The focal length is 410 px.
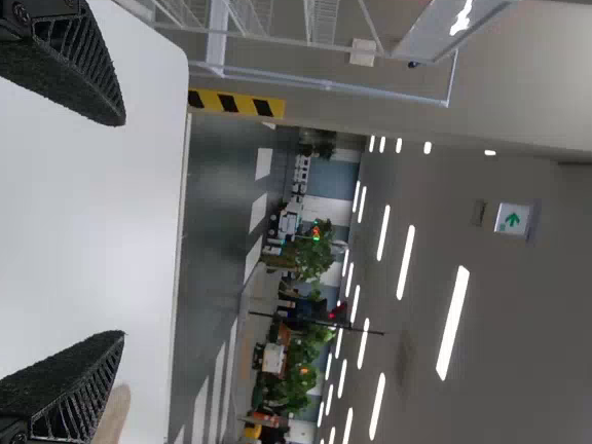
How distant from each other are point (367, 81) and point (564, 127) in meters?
1.016

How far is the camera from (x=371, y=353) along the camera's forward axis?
27.768 feet

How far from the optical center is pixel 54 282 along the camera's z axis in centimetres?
35.8

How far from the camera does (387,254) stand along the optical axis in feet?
27.559

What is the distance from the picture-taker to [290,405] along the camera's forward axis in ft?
35.266

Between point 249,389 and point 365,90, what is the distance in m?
8.718

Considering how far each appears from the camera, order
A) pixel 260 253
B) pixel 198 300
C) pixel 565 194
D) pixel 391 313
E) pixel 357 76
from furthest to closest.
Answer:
pixel 260 253, pixel 391 313, pixel 198 300, pixel 565 194, pixel 357 76

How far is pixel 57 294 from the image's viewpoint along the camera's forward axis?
363 mm

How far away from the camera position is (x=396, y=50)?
160.7 cm

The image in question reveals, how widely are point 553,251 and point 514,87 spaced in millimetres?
1354

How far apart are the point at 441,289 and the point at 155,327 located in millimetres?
4820

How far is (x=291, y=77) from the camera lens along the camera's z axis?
178.4cm

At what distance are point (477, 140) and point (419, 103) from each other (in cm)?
43.5

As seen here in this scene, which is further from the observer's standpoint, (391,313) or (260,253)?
(260,253)

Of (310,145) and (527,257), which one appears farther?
(310,145)

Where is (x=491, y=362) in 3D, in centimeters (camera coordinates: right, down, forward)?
(167.3, 120.1, 345.1)

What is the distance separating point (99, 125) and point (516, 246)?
3.542 meters

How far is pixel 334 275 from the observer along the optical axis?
13.074m

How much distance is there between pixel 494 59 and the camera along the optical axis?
201.6 cm

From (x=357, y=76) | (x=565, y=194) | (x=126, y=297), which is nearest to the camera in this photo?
(x=126, y=297)

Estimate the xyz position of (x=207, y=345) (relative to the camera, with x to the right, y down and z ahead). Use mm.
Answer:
(-1078, 1504, 4845)

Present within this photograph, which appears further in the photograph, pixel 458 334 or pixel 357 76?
pixel 458 334

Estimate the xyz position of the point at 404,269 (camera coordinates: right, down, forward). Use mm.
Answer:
(1792, 793, 6714)
